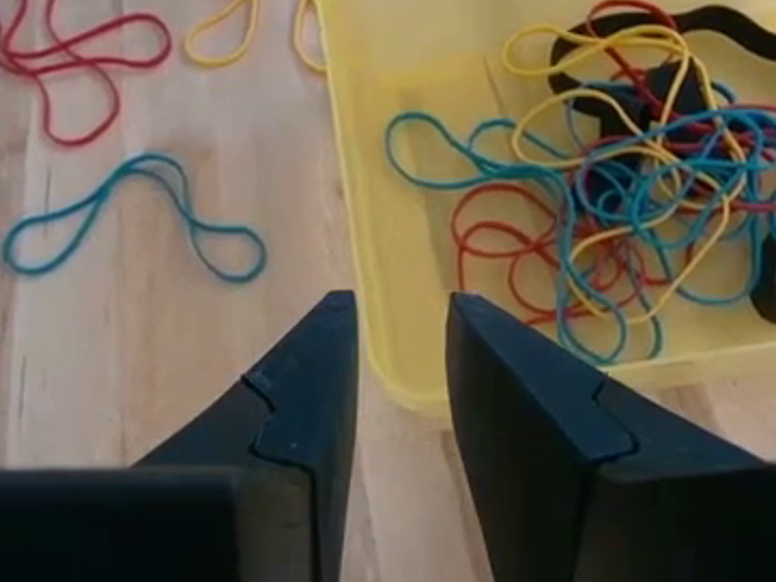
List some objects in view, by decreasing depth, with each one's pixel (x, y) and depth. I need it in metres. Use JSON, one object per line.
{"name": "blue rubber band", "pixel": [160, 168], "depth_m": 0.320}
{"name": "red rubber band", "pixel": [613, 254], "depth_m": 0.279}

